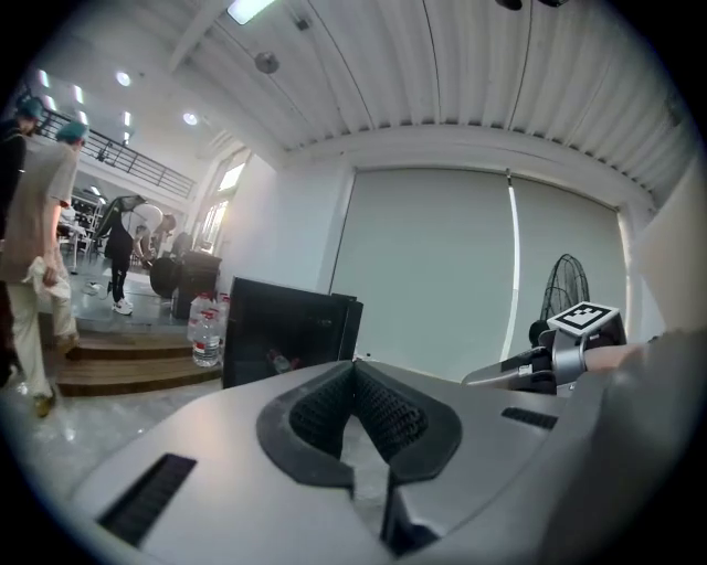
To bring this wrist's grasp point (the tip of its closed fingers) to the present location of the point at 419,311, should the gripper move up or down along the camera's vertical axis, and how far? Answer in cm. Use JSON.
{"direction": "down", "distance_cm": 26.1}

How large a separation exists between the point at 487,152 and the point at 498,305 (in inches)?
65.83

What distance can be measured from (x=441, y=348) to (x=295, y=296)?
1.475 metres

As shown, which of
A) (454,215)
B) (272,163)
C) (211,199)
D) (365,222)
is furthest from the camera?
(211,199)

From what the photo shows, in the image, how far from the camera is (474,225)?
147.3cm

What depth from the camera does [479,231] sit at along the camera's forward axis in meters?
1.445

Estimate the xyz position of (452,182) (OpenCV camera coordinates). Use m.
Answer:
(1.127, -1.124, 1.620)

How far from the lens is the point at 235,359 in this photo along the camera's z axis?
1.406 feet

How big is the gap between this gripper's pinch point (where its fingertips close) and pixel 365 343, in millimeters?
1696

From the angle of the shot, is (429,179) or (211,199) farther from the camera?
(211,199)

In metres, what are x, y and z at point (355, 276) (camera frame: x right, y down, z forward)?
(0.003, -0.035, 1.845)

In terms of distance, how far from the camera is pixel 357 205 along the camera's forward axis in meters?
2.005

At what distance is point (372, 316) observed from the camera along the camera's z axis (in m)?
1.705

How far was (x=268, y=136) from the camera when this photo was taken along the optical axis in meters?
1.927

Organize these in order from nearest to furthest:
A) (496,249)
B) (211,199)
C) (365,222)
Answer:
(496,249), (365,222), (211,199)

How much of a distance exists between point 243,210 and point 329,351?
10.412ft

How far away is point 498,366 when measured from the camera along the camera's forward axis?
141 millimetres

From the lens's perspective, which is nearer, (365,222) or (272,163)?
(365,222)

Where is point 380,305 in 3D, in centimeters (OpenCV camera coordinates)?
(26.4, 26.4, 169.6)

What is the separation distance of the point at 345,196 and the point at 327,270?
3.229 feet

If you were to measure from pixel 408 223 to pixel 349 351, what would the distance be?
5.098 feet

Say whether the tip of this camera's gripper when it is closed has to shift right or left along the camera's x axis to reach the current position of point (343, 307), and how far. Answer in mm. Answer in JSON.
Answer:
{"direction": "left", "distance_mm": 53}

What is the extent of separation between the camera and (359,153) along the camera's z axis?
1925mm

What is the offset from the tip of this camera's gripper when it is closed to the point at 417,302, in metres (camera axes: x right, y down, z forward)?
(0.600, 0.176, 1.463)

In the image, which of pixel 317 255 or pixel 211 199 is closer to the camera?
pixel 317 255

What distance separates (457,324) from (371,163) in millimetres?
2210

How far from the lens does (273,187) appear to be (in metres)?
2.378
